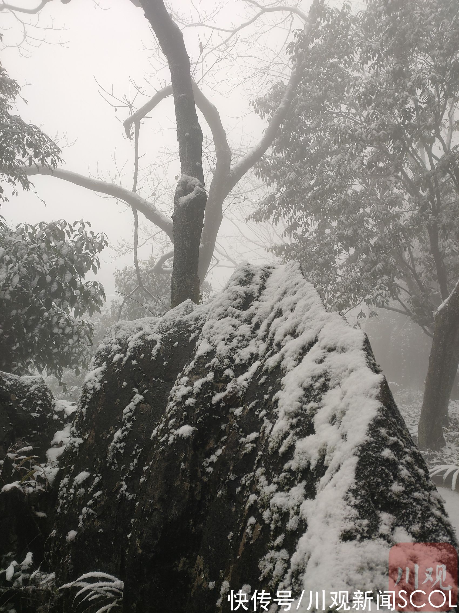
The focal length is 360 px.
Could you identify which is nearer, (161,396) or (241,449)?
(241,449)

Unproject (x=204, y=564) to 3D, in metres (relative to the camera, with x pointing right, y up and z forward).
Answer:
(-0.09, -0.92, 1.28)

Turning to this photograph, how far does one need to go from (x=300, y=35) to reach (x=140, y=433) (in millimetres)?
9683

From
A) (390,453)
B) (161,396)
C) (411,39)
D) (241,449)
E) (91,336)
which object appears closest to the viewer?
(390,453)

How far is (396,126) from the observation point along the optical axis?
6617 mm

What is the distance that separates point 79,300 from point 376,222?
19.8ft

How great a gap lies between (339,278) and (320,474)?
992 cm

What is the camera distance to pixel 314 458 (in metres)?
1.05

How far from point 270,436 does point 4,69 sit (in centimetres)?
767

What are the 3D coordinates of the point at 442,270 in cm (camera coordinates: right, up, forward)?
(439, 74, 739)

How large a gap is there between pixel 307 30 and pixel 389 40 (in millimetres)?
2424

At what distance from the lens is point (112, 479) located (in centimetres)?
183

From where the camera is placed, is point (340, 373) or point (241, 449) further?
point (241, 449)

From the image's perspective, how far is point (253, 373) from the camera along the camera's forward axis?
158cm

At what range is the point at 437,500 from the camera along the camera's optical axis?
0.91 m

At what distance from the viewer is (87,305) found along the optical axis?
208 inches

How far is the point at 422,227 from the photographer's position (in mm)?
7336

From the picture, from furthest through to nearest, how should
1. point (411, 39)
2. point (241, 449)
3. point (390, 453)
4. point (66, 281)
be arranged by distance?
1. point (411, 39)
2. point (66, 281)
3. point (241, 449)
4. point (390, 453)

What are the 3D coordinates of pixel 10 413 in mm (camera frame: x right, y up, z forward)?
(-1443, -706, 2373)

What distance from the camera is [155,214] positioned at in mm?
6785

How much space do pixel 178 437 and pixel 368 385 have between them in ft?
2.91

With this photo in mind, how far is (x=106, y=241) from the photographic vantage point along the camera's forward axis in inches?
212

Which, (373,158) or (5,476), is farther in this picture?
(373,158)
